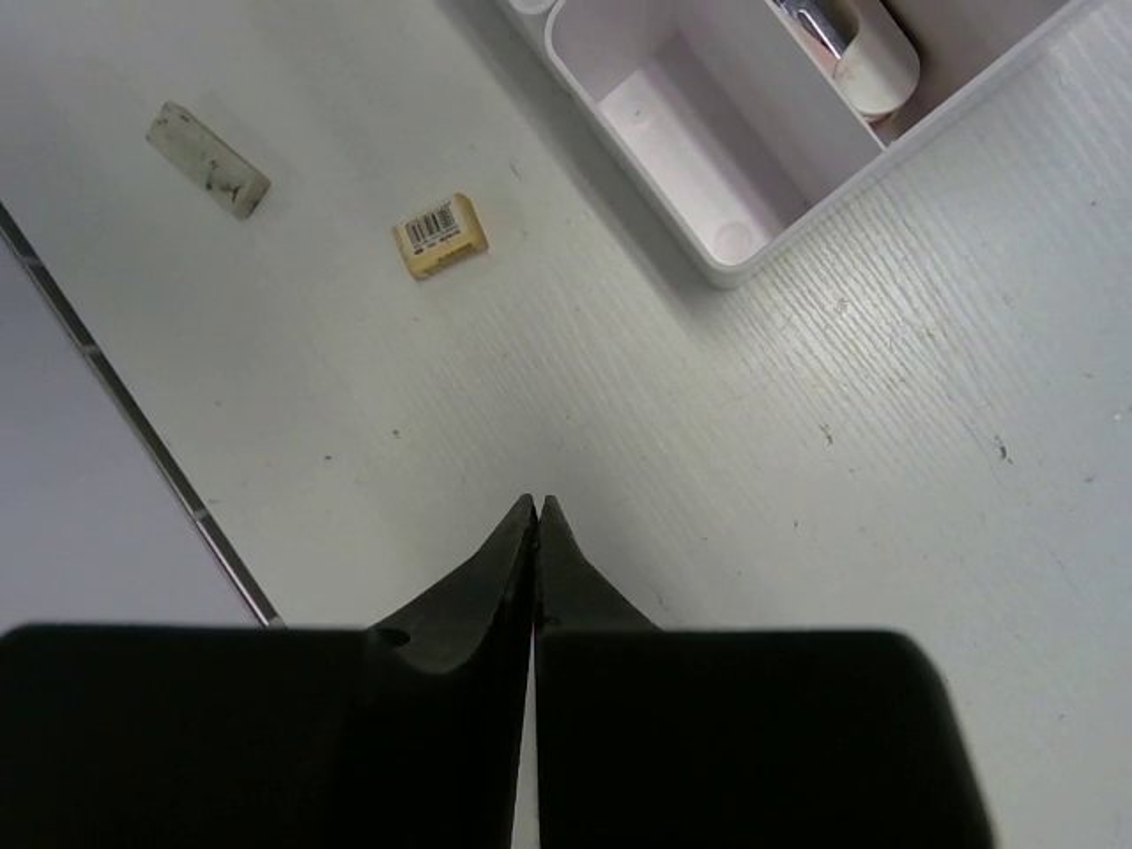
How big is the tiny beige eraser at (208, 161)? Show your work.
Physical size ≈ 5.7 cm
Edge pixels: (157, 119), (259, 204)
Apparent size = √((259 − 157)² + (204 − 119)²) = 133 px
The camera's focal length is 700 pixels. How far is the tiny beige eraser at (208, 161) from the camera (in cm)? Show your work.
Distance = focal length × physical size / apparent size = 700 × 5.7 / 133 = 30.0 cm
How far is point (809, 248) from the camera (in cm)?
25.9
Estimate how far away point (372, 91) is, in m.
0.287
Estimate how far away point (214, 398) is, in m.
0.318
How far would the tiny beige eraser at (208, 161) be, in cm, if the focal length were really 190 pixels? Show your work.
Distance = focal length × physical size / apparent size = 190 × 5.7 / 133 = 8.1 cm
